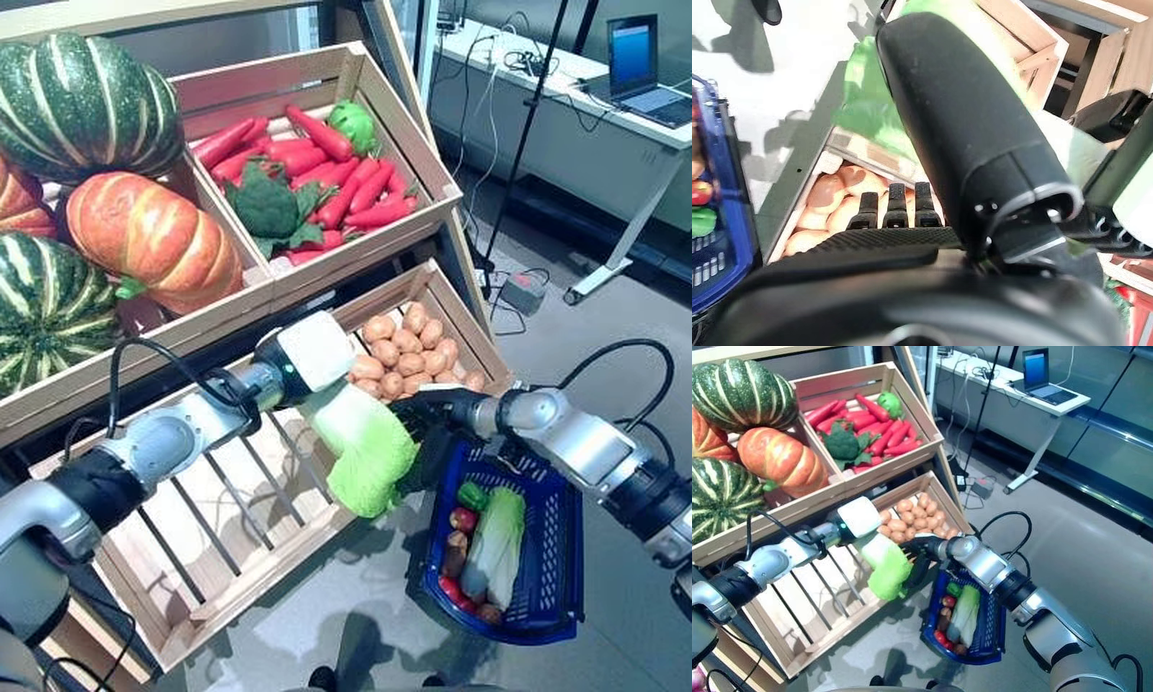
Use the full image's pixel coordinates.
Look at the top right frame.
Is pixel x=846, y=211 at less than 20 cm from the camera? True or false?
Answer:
false
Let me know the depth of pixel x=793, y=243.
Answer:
The camera is 34.1 cm from pixel x=793, y=243.
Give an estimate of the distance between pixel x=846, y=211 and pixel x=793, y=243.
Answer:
9.0 cm or so.
